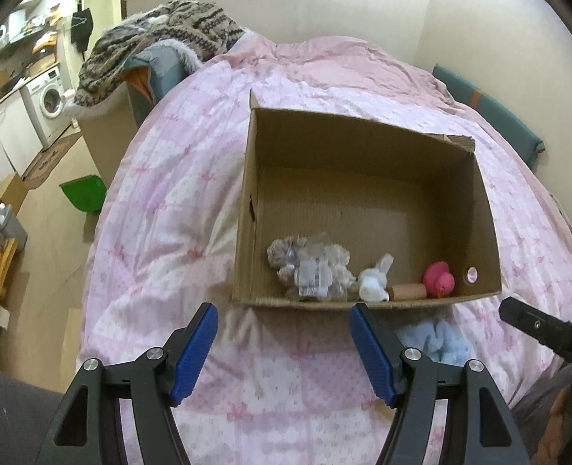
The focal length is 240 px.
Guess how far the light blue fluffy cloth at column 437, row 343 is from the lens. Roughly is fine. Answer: about 18 centimetres
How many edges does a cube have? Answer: A cube has 12 edges.
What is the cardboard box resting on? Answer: It is resting on a surface covered with a pale pink floral sheet.
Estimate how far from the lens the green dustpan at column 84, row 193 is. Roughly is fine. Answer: about 77 centimetres
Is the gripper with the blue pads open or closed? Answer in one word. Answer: Open
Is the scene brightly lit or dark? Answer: The scene is brightly lit.
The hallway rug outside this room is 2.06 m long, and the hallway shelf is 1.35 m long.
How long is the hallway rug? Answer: The hallway rug is 2.06 m long.
